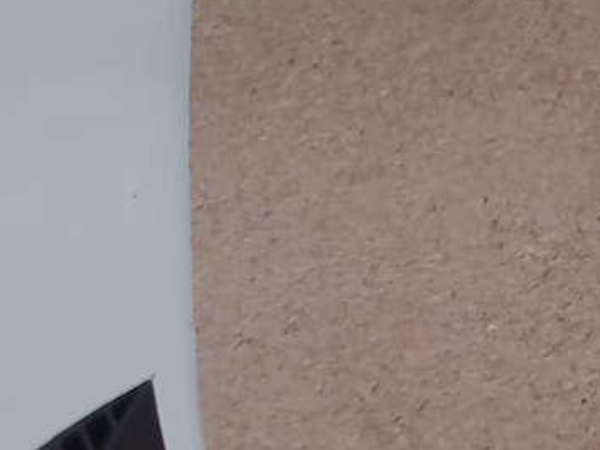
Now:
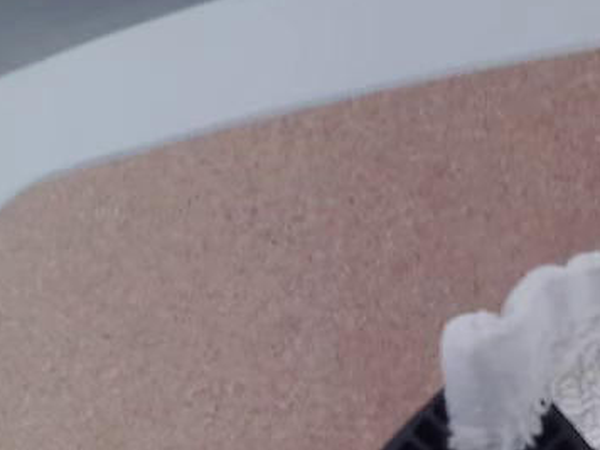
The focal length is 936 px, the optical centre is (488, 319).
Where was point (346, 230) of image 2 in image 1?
out of view
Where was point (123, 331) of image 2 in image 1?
[439, 4]
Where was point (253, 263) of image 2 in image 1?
out of view
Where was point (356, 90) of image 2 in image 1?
out of view
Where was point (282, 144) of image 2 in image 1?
out of view
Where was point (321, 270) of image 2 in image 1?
out of view
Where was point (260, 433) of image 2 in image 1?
out of view
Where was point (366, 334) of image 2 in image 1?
out of view
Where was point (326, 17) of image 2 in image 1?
out of view
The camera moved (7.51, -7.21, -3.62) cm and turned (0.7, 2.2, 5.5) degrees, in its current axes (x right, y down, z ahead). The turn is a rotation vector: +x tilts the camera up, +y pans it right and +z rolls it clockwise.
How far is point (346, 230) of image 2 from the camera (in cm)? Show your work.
Match in image 1: out of view, so can't triangulate
Depth by eye ~ 24.5 cm
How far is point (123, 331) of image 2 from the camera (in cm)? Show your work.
Match in image 1: (439, 4)
Lens distortion: too large to triangulate
Depth by eye ~ 24.2 cm
